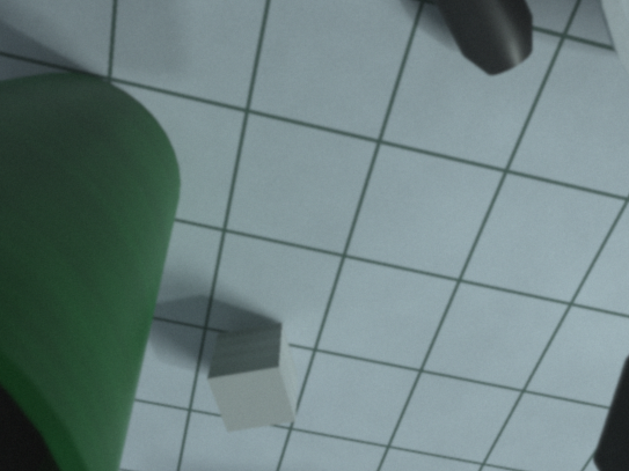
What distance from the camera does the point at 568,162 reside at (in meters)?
0.150

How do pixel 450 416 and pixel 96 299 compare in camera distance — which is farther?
pixel 450 416

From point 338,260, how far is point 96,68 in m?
0.083

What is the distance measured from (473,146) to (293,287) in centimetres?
6.5

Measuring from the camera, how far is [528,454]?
200 mm

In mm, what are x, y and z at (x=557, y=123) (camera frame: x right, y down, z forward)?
(63, -29, 145)

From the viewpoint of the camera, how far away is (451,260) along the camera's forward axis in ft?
0.537

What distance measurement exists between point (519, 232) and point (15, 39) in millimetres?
142

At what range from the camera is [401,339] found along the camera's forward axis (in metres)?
0.176

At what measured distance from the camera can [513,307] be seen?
171 millimetres

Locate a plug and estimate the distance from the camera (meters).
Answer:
(481,8), 0.117 meters

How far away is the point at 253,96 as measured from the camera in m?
0.141

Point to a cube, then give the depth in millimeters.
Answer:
[254, 377], 156 millimeters

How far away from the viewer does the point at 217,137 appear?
0.146m

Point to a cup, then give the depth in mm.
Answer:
[51,258], 67 mm

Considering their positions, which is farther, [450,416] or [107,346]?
[450,416]

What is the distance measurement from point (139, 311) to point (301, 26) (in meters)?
0.081

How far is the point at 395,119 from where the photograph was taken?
144 millimetres

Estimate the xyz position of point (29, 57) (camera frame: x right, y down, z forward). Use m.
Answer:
(-0.071, -0.045, 0.136)
